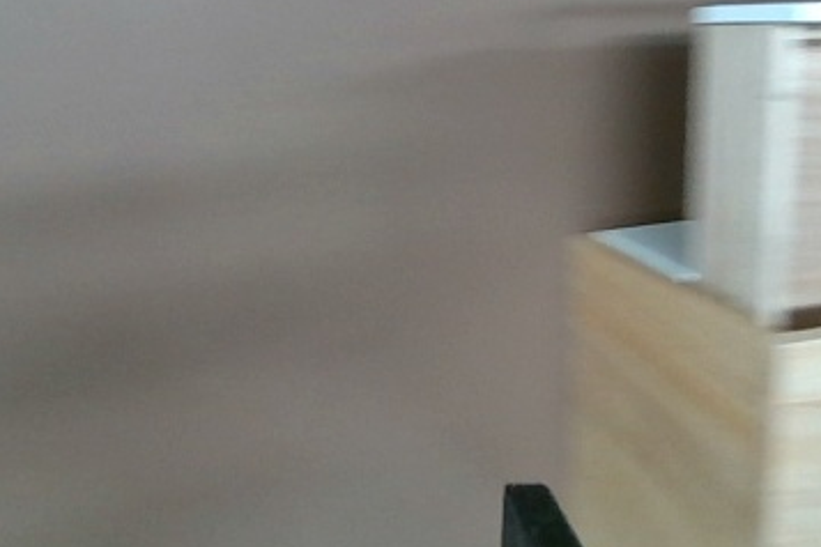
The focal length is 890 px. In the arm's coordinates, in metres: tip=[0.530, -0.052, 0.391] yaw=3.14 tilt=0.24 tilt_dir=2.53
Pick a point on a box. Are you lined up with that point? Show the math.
Box: at (801, 481)
Where the gripper would land: (153, 129)
Error right in the picture ≈ 0.307 m
Error up in the picture ≈ -0.165 m
Picture right, in the arm's axes = (cos(yaw), sin(yaw)) = (cos(3.14), sin(3.14)) = (-1.000, 0.002)
Picture up, in the arm's axes = (-sin(yaw), cos(yaw)) = (-0.002, -1.000)
Move = error right × picture right + error up × picture up = 0.307 × (-1.000, 0.002) + (-0.165) × (-0.002, -1.000) = (-0.307, 0.166) m
New position = tip + move = (0.530, -0.052) + (-0.307, 0.166) = (0.223, 0.114) m
Length of the move = √((-0.307)² + 0.166²) = 0.349 m
Lined up (within 0.02 m)? 0.349 ≥ 0.02, so no
